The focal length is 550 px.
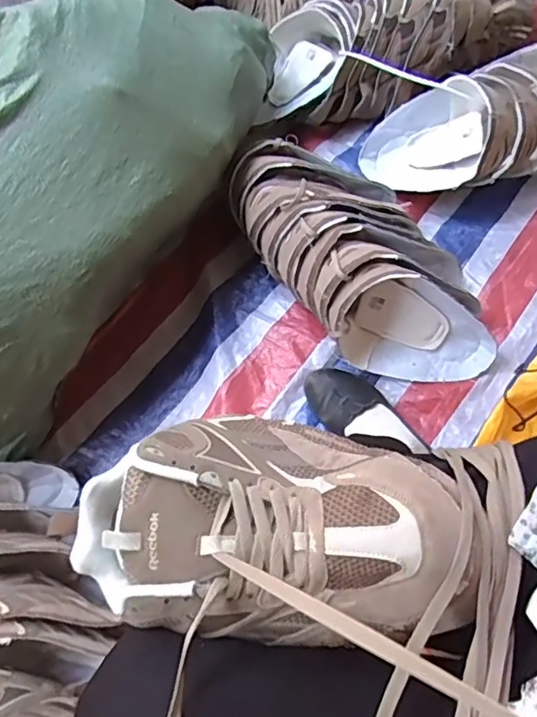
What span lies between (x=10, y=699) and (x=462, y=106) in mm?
1014

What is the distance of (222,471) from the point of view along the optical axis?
372 millimetres

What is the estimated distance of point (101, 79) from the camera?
695 millimetres

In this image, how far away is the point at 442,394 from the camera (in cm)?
83.6

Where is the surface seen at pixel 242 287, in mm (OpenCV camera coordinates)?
(-41, -122, 945)

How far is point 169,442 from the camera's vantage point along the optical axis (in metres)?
0.39

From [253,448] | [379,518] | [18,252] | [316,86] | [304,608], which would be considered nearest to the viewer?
[304,608]

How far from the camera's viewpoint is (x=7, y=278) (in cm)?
67.6

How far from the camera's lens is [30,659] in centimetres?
77.9

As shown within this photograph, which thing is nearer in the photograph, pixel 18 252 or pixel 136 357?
pixel 18 252

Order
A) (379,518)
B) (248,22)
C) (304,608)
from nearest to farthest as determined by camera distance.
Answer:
(304,608), (379,518), (248,22)

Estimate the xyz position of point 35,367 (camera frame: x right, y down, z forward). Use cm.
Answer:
(-28.8, 0.9, 72.5)

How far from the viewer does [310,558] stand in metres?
0.34

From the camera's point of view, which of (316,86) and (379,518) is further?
(316,86)

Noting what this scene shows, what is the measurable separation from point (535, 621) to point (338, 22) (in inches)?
38.30

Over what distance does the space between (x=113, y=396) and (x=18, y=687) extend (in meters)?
0.39

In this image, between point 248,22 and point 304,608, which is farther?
point 248,22

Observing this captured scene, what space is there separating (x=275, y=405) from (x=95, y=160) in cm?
42.4

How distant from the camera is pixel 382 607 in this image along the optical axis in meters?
0.34

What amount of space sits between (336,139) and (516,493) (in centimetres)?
82.4

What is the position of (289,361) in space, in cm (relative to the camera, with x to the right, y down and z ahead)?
(3.6, 0.3, 87.8)

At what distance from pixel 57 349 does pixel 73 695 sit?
410 mm

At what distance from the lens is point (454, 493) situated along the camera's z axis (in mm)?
354
